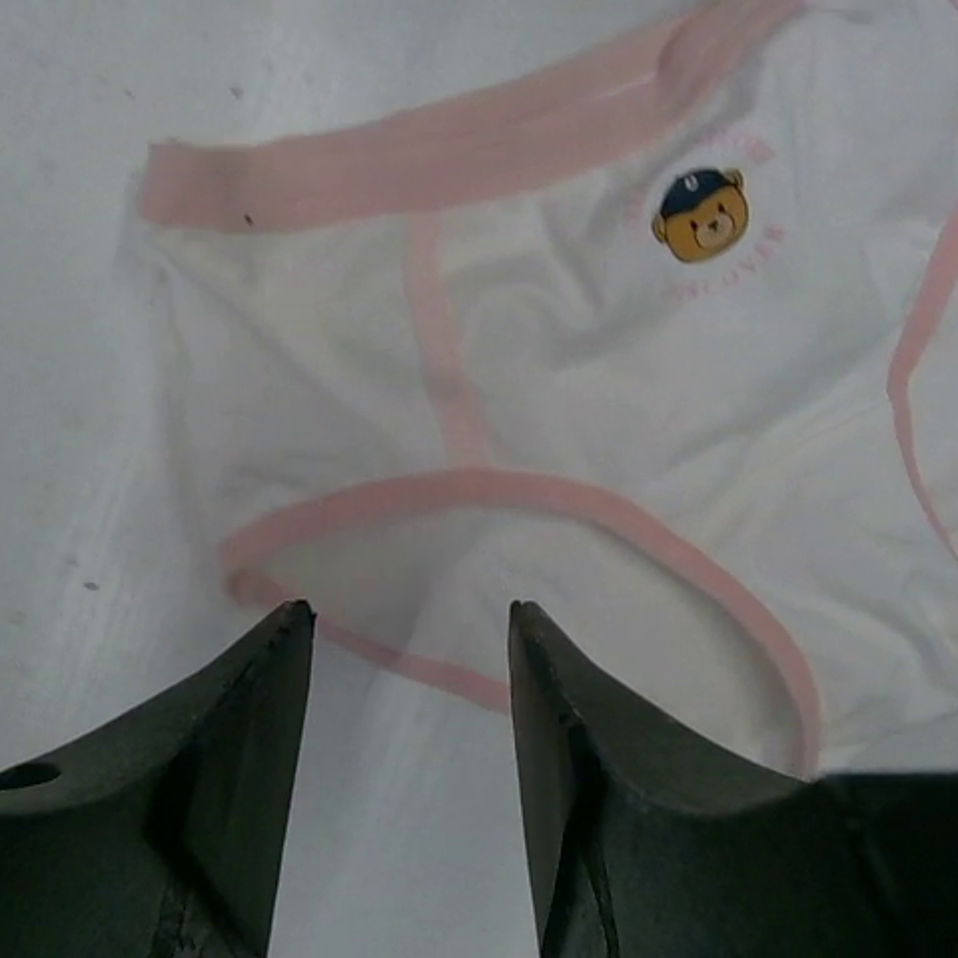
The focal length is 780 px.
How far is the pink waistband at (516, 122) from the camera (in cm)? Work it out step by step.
Real size ≈ 14.8 cm
Opposite edges: (146, 218), (736, 66)
Apparent size = √((736 - 146)² + (218 - 66)²) = 609 px
Distance from the camera = focal length × real size / apparent size = 780 × 14.8 / 609 = 19.0 cm
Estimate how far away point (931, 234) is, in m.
0.210
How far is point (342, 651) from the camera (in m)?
0.195
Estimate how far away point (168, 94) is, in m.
0.171
